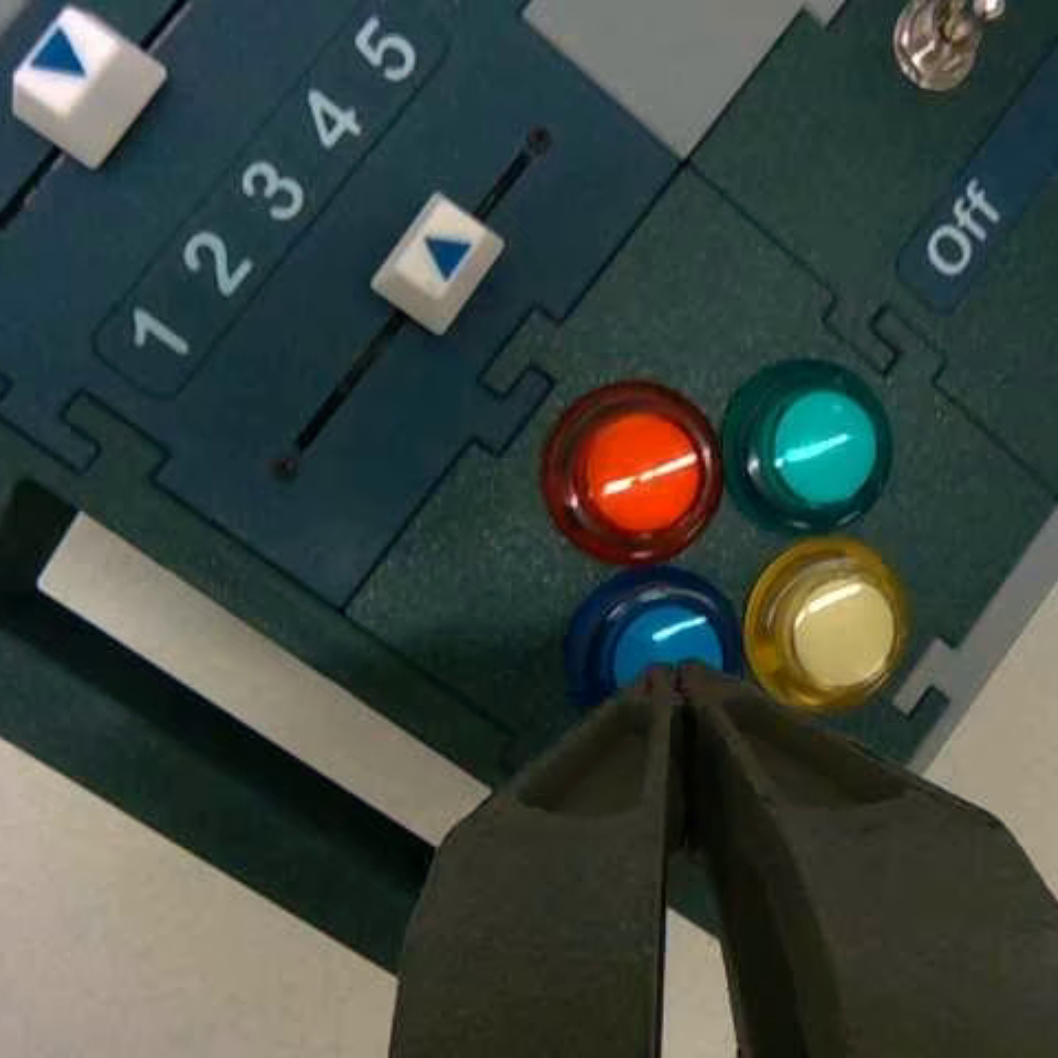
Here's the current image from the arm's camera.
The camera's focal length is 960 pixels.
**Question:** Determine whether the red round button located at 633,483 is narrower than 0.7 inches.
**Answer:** Nope

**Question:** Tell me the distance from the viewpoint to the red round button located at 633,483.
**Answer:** 17.0 centimetres

